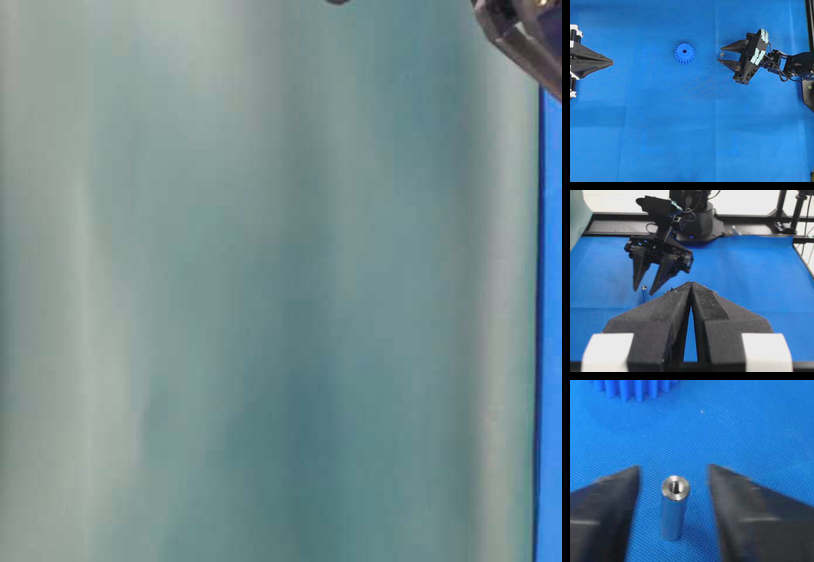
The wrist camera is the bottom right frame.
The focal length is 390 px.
Measured from the camera, the shaft at (x=673, y=511) is 16.7 centimeters away.
The camera sees point (x=666, y=471) at a depth of 22.1 centimeters.
The distance from the camera to point (x=710, y=421) is 24.2 centimeters.
